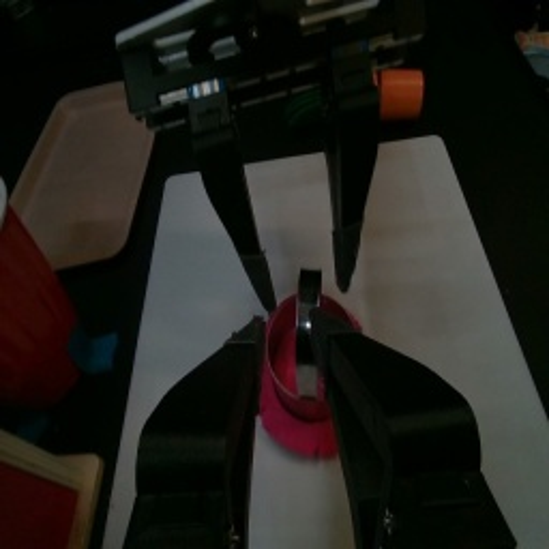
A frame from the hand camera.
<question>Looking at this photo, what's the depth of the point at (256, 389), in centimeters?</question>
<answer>12.3 cm</answer>
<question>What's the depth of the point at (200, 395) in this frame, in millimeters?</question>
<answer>85 mm</answer>
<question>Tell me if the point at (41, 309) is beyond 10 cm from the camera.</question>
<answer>yes</answer>
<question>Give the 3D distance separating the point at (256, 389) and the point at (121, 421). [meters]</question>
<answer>0.154 m</answer>
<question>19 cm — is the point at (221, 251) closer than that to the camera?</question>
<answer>no</answer>
